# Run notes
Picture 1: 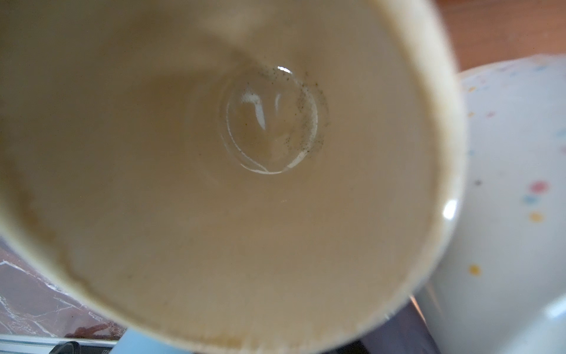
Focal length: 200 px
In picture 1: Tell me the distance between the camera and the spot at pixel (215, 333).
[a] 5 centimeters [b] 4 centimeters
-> [a]
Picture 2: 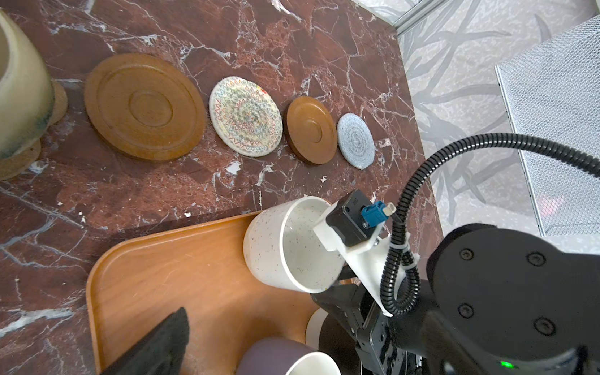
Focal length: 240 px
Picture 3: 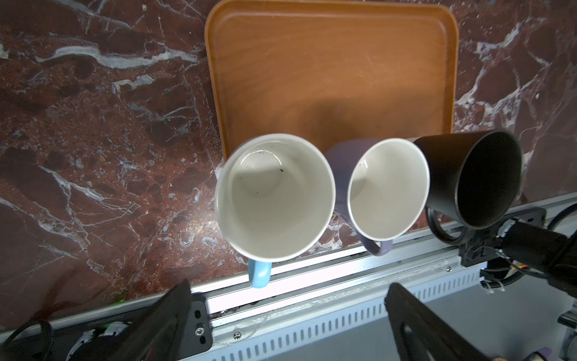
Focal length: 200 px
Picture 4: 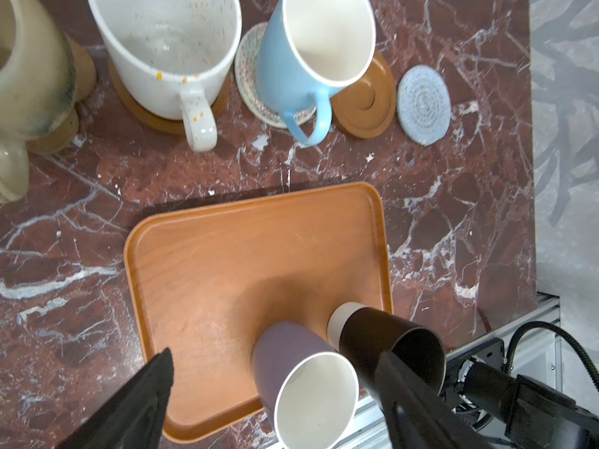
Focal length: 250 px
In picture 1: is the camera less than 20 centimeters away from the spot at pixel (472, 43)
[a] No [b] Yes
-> [b]
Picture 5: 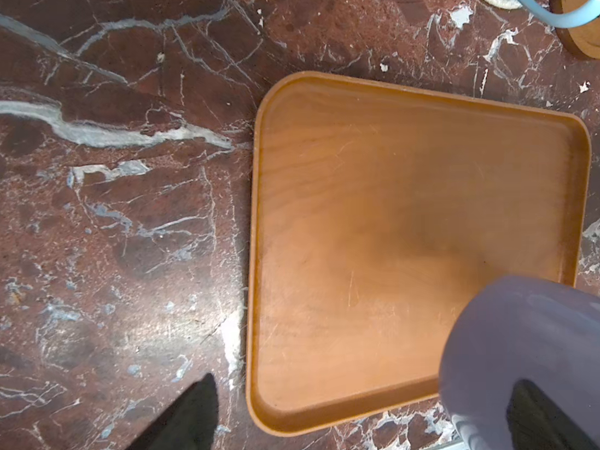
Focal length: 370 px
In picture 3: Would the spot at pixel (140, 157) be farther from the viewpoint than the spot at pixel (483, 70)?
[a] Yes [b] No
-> [b]
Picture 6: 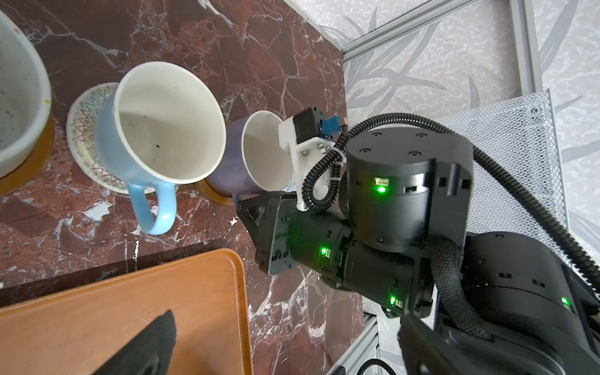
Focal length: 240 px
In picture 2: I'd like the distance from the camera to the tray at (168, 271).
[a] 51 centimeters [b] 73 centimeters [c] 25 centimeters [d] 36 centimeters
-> [c]
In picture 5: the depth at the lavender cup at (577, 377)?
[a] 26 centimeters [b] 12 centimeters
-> [b]
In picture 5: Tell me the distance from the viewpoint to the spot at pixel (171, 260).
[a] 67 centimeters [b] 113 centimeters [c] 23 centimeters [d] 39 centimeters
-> [c]
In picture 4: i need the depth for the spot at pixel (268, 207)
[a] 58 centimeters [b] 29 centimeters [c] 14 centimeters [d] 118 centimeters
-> [b]
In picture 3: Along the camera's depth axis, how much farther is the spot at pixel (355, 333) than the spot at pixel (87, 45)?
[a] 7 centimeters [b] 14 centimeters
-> [b]
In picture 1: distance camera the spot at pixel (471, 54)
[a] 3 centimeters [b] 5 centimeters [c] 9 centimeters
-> [c]
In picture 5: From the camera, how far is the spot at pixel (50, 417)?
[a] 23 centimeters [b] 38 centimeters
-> [a]
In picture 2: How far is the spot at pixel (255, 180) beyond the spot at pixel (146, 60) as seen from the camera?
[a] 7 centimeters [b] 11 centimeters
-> [a]
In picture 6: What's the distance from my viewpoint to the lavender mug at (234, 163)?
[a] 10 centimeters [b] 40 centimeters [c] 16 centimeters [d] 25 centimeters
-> [d]
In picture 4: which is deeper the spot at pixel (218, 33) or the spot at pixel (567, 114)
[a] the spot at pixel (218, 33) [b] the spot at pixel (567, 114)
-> [b]
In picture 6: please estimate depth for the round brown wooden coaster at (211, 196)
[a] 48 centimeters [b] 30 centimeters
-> [b]
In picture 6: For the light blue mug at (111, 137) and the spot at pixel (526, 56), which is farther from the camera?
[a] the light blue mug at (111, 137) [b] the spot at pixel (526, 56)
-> [b]
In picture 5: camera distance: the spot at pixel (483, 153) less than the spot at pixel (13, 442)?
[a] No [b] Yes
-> [a]
